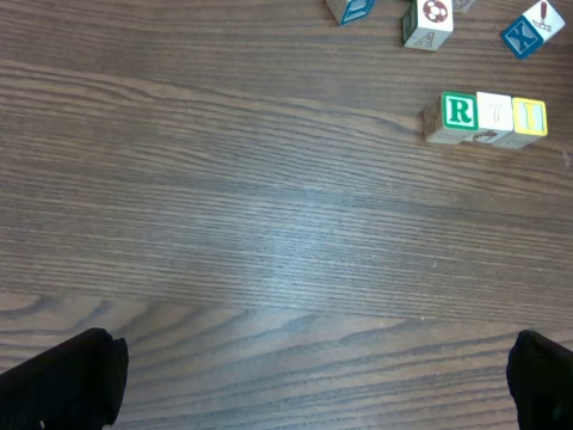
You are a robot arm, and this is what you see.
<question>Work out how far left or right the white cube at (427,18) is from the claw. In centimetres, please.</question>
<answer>Right by 9.9 centimeters</answer>
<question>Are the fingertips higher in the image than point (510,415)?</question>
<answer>Yes</answer>
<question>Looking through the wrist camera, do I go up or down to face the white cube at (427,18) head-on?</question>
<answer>Up</answer>
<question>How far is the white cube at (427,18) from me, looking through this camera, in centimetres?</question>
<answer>30.6 centimeters</answer>
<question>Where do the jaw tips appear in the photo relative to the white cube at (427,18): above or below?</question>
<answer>Below</answer>
